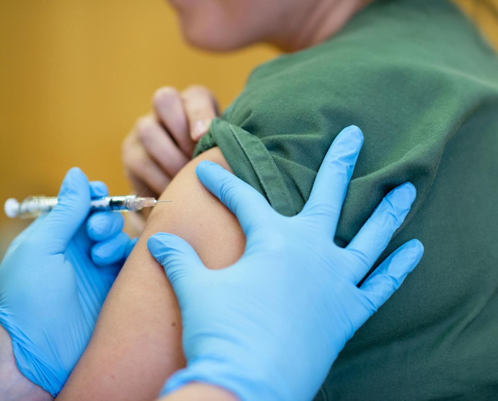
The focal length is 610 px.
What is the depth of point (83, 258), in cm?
43.5
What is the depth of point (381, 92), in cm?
39.2
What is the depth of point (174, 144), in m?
0.515
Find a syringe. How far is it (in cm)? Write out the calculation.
Pixel: (96, 205)
Opposite edges: (3, 208), (171, 200)
Size in the image = sqrt((171 - 3)**2 + (208 - 200)**2) = 168 px
Actual size ~ 12.0 cm
Depth = focal length * actual size / size in the image = 610 * 12.0 / 168 = 43.6 cm
